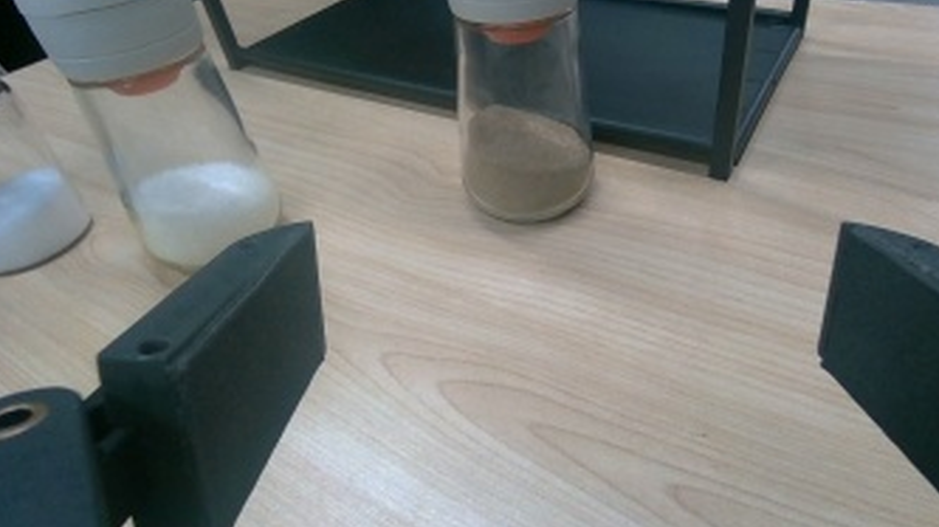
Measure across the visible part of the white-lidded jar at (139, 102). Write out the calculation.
True span ~ 5.2 cm
Endpoints: (95, 126), (212, 64)
Apparent span = sqrt((212 - 95)**2 + (126 - 64)**2) = 132 px
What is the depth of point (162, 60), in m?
0.237
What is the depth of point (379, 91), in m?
0.434
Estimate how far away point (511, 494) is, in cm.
19.7
